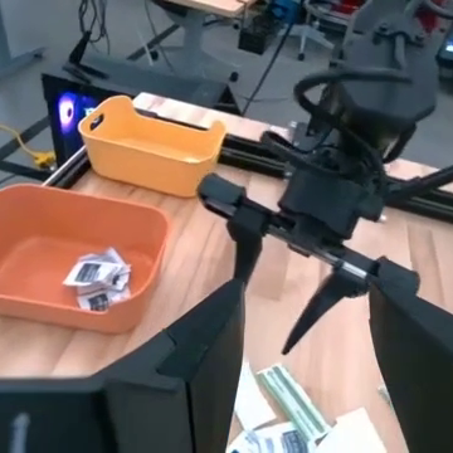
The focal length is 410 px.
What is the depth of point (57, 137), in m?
1.342
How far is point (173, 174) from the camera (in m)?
0.596
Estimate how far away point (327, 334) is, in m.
0.497
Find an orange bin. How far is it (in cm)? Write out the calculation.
Pixel: (8, 256)
Opposite edges: (38, 320), (63, 190)
Size in the image = √((63 - 38)² + (320 - 190)²) = 132 px
Real size ≈ 15.4 cm
Distance from the camera = focal length · real size / size in the image = 410 · 15.4 / 132 = 47.8 cm
